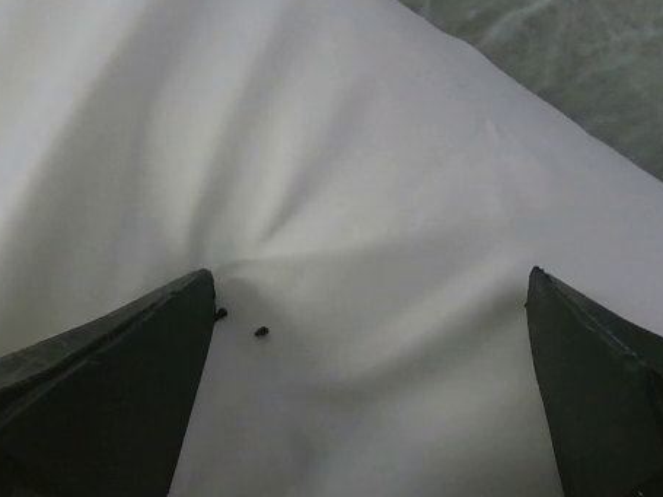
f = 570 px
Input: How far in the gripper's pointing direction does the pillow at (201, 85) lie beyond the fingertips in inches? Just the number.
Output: 2.7
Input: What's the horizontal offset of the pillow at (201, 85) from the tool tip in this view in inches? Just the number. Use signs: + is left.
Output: 2.2
